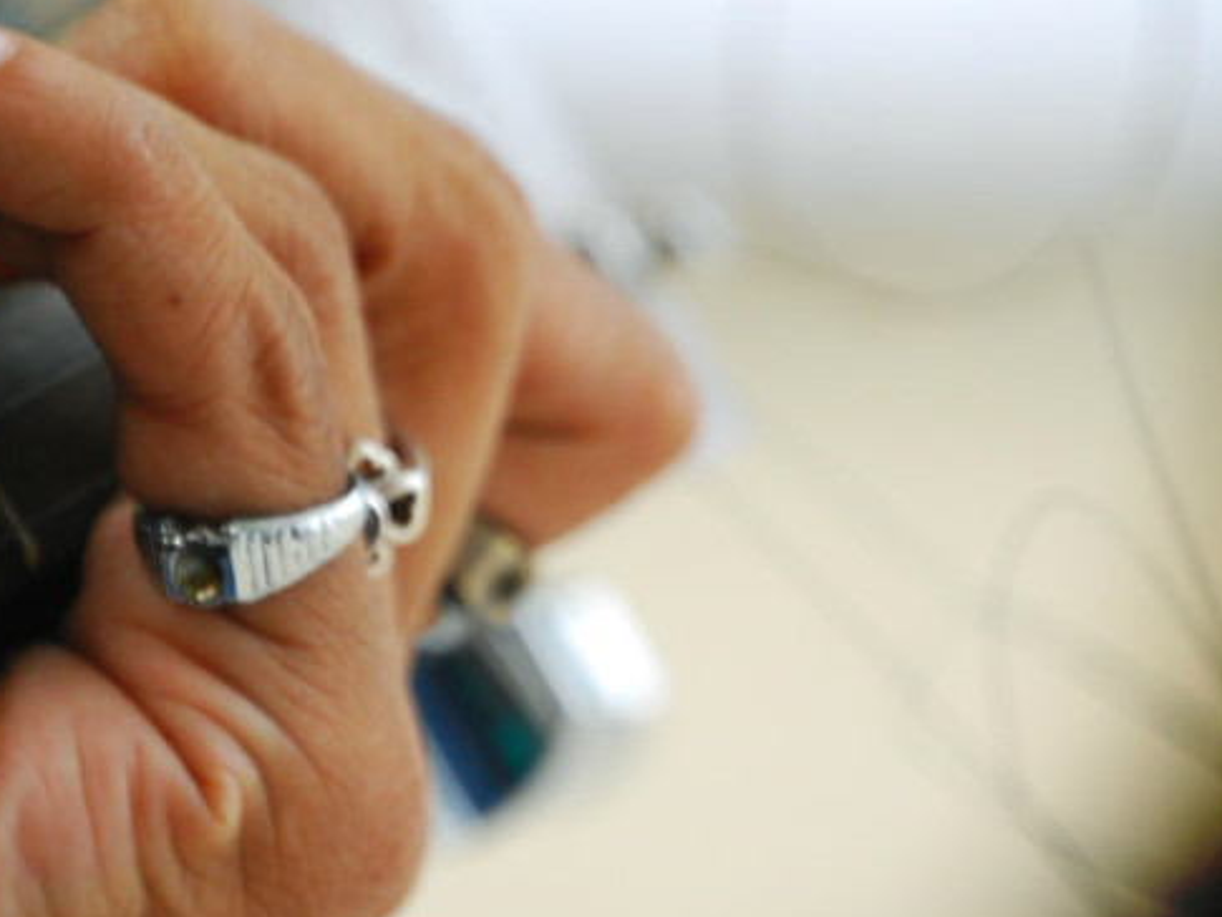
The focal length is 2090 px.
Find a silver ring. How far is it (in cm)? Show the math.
Position in the image: (288, 532)
Edge pixels: (152, 573), (429, 487)
Apparent span = √((429 − 152)² + (573 − 487)²) = 290 px
Real span ≈ 2.3 cm
Depth = focal length × real span / apparent span = 2090 × 2.3 / 290 = 16.6 cm
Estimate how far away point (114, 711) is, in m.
0.17
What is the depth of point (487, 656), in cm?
25.7
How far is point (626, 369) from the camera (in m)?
0.25
